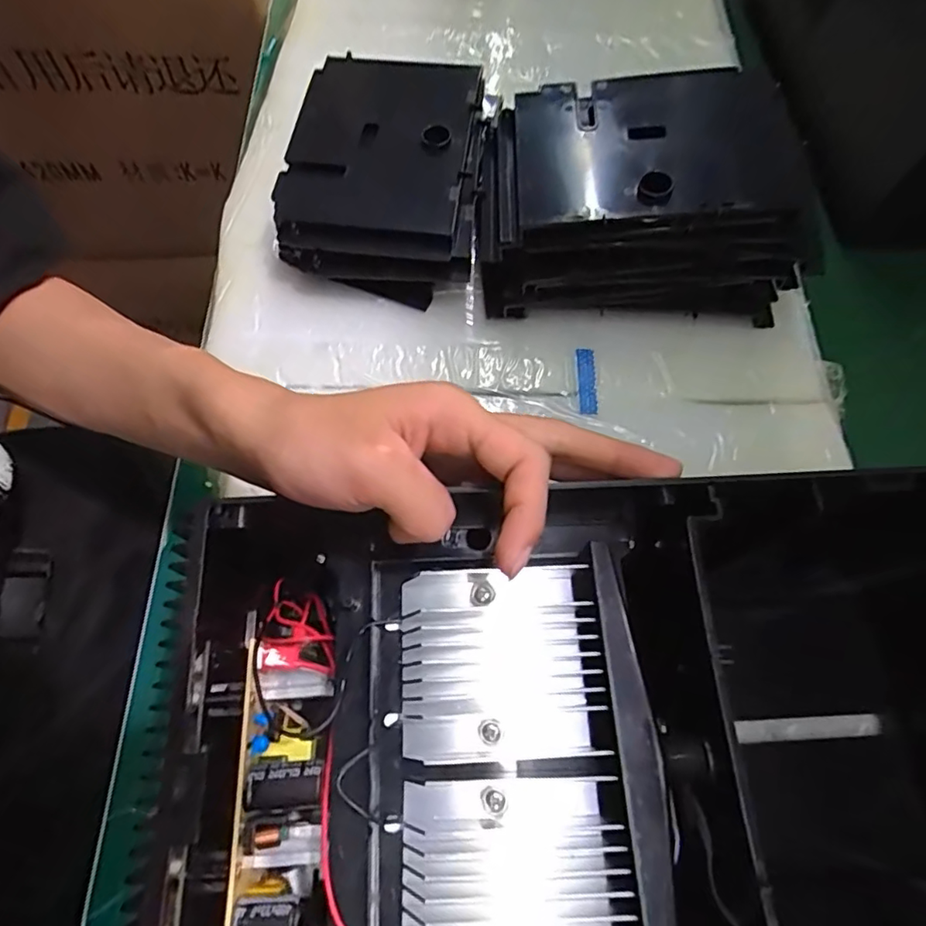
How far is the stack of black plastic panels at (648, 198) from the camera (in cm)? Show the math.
Edges: (479, 198), (814, 198)
Actual size: about 22.7 cm
Size in pixels = 814 - 479 = 335 px
Focal length: about 570 px
Depth = focal length * actual size / size in pixels = 570 * 22.7 / 335 = 38.6 cm
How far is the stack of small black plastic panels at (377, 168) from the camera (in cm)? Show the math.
Edges: (397, 61), (399, 303)
Actual size: about 17.4 cm
Size in pixels = sqrt((399 - 397)^2 + (303 - 61)^2) = 242 px
Depth = focal length * actual size / size in pixels = 570 * 17.4 / 242 = 41.0 cm
